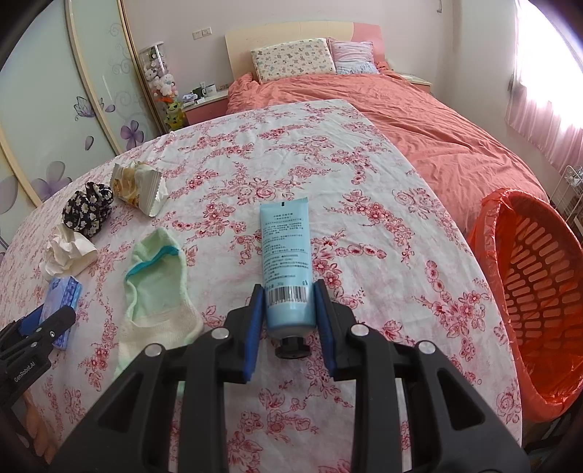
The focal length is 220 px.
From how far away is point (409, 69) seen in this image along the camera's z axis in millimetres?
1732

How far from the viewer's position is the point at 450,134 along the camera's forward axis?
0.74m

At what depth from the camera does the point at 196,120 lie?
5.330ft

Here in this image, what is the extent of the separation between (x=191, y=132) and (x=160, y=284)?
11.14 inches

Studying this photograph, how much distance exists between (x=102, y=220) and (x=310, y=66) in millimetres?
1936

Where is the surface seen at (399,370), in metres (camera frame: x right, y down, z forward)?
(0.039, 0.048, 0.063)

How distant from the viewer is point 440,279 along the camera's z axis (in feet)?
0.39

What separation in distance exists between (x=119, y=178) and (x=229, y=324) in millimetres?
270

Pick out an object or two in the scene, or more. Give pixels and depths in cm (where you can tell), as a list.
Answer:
- light blue tube (288,262): 12.1 cm
- tissue pack (63,302)
- red liner (532,287)

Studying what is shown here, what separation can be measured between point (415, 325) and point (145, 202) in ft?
0.79

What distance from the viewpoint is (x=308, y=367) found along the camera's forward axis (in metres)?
0.10

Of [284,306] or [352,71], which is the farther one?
[352,71]

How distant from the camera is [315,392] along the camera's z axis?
9.2 centimetres

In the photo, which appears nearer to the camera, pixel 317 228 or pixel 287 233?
pixel 287 233

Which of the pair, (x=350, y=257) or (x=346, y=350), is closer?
(x=346, y=350)

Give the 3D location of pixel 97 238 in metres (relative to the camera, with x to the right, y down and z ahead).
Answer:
(-0.222, 0.001, 0.188)

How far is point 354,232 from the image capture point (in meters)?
0.15

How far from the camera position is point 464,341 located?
9.2 centimetres
